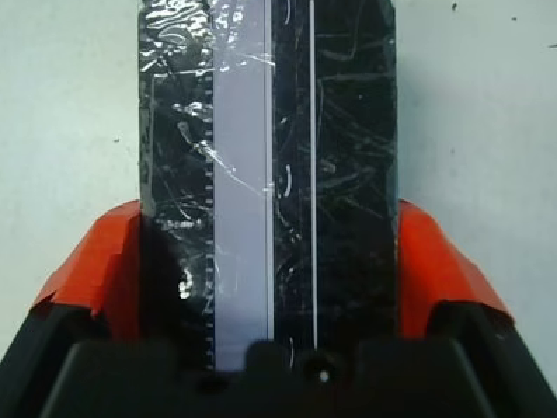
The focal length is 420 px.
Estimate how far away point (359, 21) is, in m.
0.101
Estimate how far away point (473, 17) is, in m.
0.158
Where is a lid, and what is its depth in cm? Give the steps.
Location: (264, 104)
Edge pixels: (140, 139), (394, 134)
Size in the image = sqrt((394 - 140)^2 + (139 - 134)^2) = 254 px
Actual size ≈ 6.3 cm
Depth = focal length * actual size / size in the image = 420 * 6.3 / 254 = 10.4 cm
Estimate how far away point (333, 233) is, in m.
0.101
